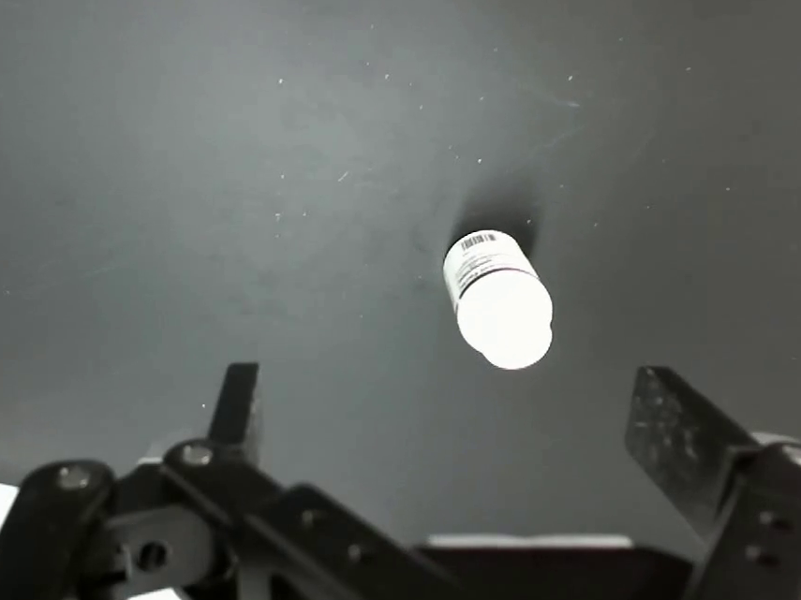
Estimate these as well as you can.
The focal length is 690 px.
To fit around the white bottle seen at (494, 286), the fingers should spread 5 cm.
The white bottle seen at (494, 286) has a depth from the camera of 41 cm.
